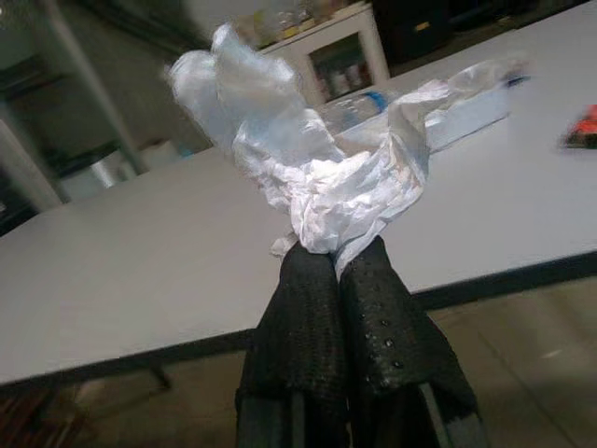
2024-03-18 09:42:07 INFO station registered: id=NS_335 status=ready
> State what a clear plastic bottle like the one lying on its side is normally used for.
It is normally used for holding water or other drinks.
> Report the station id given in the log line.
The station id is NS_335.
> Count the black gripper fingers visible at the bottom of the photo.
There are two black gripper fingers.
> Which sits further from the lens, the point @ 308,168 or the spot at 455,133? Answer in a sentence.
That's the spot at 455,133.
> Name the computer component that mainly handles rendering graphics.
The GPU (graphics card)
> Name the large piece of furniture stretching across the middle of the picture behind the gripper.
A white table
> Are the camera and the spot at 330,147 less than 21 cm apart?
Yes.
